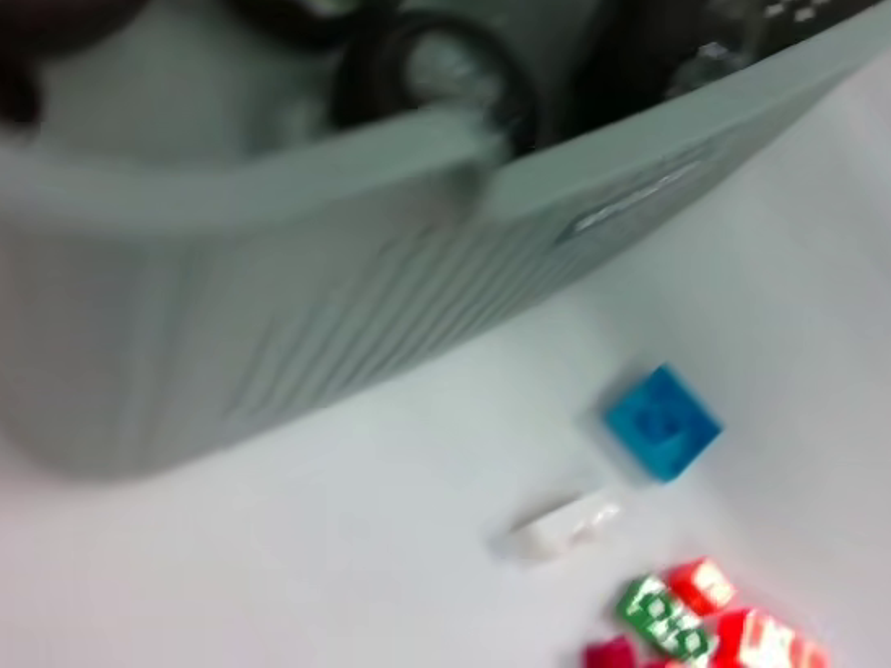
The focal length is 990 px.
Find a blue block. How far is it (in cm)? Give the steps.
Location: (660, 420)
Endpoints: (632, 391), (693, 458)
Apparent size = sqrt((693 - 632)^2 + (458 - 391)^2) = 91 px
Physical size ≈ 3.1 cm
Depth = focal length * physical size / apparent size = 990 * 3.1 / 91 = 33.7 cm
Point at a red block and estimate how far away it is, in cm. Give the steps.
Location: (699, 582)
Endpoints: (682, 565), (724, 608)
Apparent size = sqrt((724 - 682)^2 + (608 - 565)^2) = 60 px
Physical size ≈ 1.9 cm
Depth = focal length * physical size / apparent size = 990 * 1.9 / 60 = 31.4 cm
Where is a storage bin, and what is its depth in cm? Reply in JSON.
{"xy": [161, 278], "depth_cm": 15.4}
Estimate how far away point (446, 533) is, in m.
0.320
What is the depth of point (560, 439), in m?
0.349
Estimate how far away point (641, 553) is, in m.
0.340
